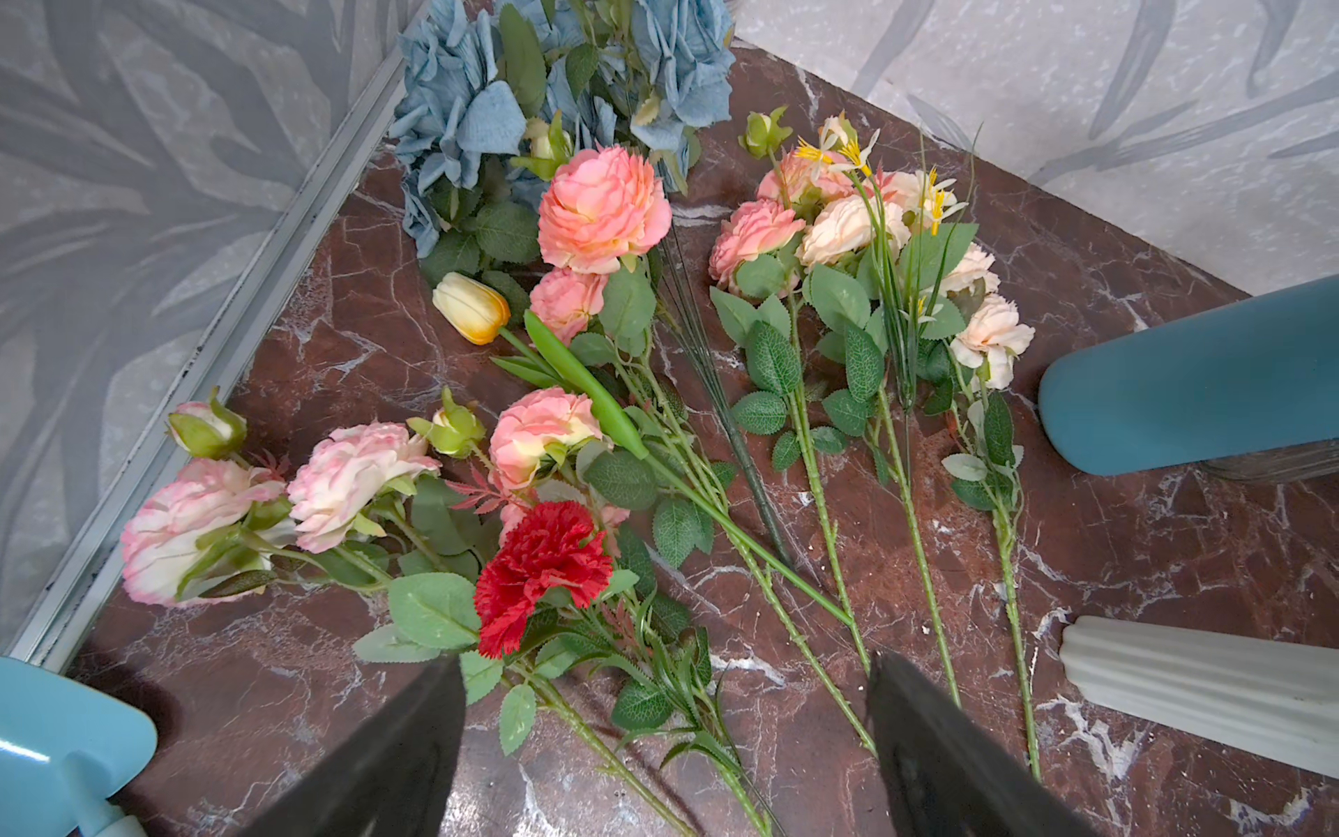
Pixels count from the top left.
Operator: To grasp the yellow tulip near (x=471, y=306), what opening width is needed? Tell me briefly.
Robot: A gripper closing on the yellow tulip near (x=471, y=306) needs an opening of about 3.0 centimetres.
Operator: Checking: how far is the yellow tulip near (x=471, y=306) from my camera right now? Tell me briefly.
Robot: From where the picture was taken, the yellow tulip near (x=471, y=306) is about 28.1 centimetres away.
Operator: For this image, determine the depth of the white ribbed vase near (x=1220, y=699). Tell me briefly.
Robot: From the viewpoint of this photo, the white ribbed vase near (x=1220, y=699) is 26.8 centimetres away.
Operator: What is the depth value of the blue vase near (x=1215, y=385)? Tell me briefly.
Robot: In camera coordinates, the blue vase near (x=1215, y=385) has a depth of 29.2 centimetres.
